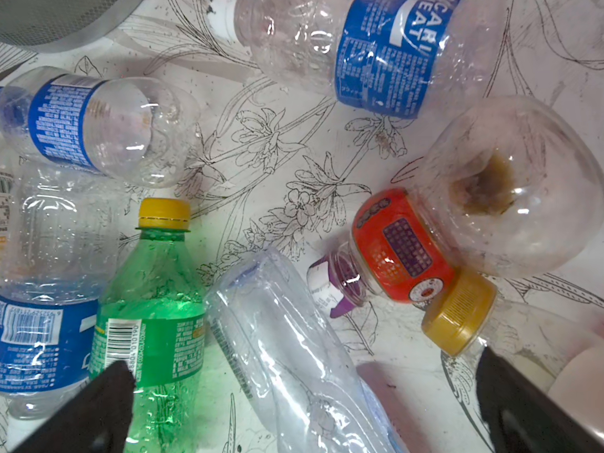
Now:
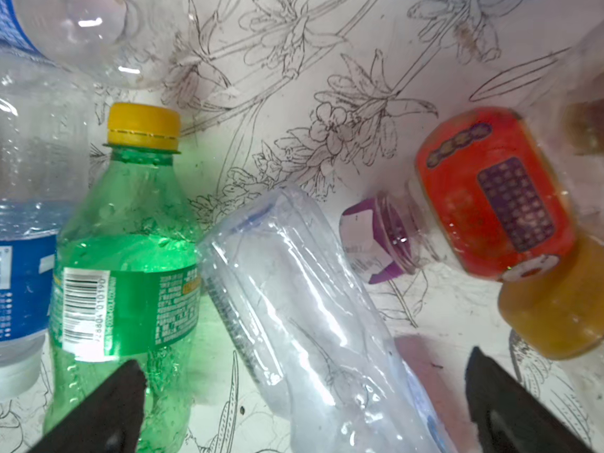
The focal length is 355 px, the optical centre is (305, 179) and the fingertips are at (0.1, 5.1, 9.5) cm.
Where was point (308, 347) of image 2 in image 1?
[292, 381]
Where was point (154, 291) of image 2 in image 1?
[173, 334]
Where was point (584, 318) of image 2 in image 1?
[463, 321]
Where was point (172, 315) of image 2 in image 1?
[185, 354]
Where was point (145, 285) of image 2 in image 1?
[167, 329]
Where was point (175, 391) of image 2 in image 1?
[183, 438]
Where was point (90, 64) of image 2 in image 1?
[130, 174]
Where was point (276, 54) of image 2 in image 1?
[258, 158]
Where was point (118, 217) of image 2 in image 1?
[146, 280]
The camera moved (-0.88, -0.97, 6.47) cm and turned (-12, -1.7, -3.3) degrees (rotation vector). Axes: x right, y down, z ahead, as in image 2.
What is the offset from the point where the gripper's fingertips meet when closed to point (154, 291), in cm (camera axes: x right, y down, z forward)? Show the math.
Same point in image 1: (173, 334)
Lens distortion: small, but non-square pixels can throw off triangulation
Depth: about 14.4 cm
Right of the camera: about -6.1 cm
Down from the camera: about 4.2 cm
From the fingertips = (right, down, depth) - fingertips = (-6.1, 4.2, 14.4) - (0.1, 5.1, 9.5) = (-6.2, -0.9, 4.9) cm
Would closing now pinch that exact spot? no
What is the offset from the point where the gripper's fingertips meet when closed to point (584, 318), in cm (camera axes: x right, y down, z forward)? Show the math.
Same point in image 1: (463, 321)
Lens distortion: small
Without the rotation = (463, 321) rotated by (12, 1.7, 3.3) degrees = (460, 250)
Disparity in x = 460 - 584 = -124 px
Pixels from centre = 460 - 305 = 155 px
Depth = (focal length * move right - pixels from centre * move ahead) / disparity = (355 * (-0.88) - 155 * 6.47) / (-124) = (-312.4 - 1002.85) / (-124) = -1315.25 / (-124) = 10.6 cm
Right of the camera: about 8.4 cm
Down from the camera: about 3.9 cm
From the fingertips = (right, down, depth) - fingertips = (8.4, 3.9, 10.6) - (0.1, 5.1, 9.5) = (8.3, -1.2, 1.1) cm
Would closing now pinch that exact spot? no
